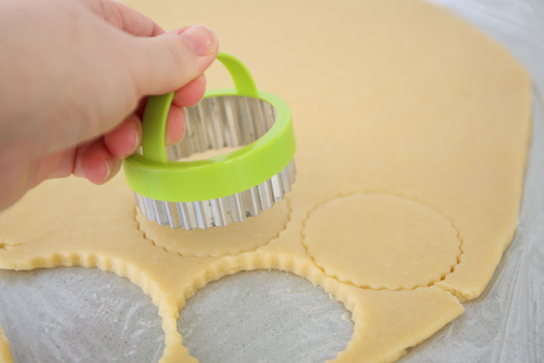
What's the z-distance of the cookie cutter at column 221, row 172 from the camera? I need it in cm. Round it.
Approximately 31 centimeters
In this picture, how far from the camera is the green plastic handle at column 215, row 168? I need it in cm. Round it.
Approximately 31 centimeters
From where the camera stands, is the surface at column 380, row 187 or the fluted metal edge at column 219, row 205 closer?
The fluted metal edge at column 219, row 205
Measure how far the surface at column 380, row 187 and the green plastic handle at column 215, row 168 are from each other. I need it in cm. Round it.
Approximately 10 centimeters
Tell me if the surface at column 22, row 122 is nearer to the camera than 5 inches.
No
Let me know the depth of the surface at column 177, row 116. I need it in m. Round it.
Approximately 0.33 meters
